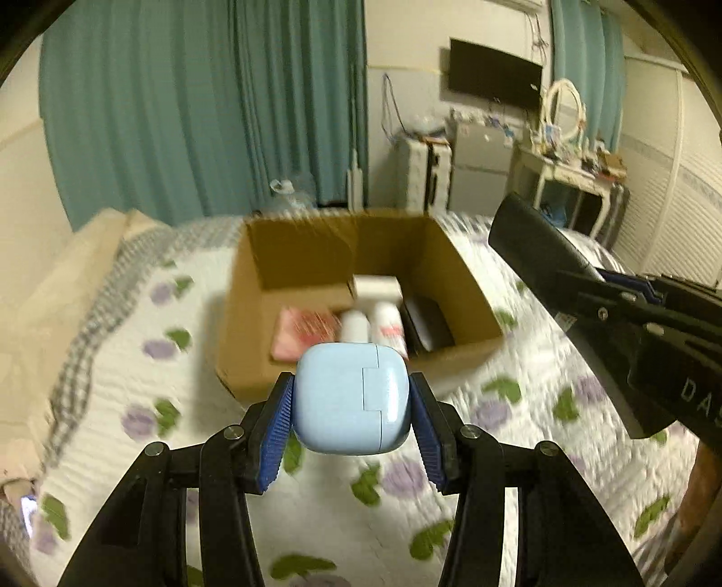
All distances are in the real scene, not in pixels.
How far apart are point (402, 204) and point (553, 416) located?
1719 mm

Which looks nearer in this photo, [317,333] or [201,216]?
[317,333]

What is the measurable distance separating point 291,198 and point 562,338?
1.46 meters

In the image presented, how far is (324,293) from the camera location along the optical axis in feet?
1.14

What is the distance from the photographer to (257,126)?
166.2cm

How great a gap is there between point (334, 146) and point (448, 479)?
7.108ft

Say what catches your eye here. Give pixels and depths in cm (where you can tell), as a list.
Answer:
- white box (377, 286): 29.9 cm
- pink packet (302, 334): 29.7 cm
- beige pillow (59, 289)
- dresser (573, 180): 123.1 cm
- white quilt (518, 406): 24.1 cm
- light blue rounded case (352, 399): 9.8 cm

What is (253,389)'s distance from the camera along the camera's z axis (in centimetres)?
15.9

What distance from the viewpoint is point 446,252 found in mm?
278

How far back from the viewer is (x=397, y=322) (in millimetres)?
290

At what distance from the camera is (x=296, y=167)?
192.5 cm

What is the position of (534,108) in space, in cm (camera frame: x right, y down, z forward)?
(133.2, -145.0, 127.7)

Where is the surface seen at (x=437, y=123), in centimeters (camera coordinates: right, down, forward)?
(51.6, -109.8, 132.8)

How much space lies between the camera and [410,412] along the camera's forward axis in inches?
3.95

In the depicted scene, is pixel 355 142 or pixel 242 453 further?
pixel 355 142

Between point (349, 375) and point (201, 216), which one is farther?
point (201, 216)

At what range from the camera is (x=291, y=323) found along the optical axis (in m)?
0.30

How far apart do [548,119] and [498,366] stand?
85.20 inches
